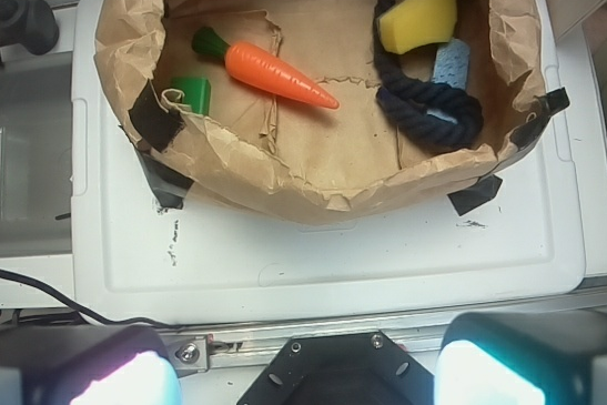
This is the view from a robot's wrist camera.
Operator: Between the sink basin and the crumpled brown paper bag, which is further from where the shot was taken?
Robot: the sink basin
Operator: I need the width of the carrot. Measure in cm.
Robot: 2.8 cm
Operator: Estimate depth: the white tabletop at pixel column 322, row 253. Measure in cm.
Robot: 29.3 cm
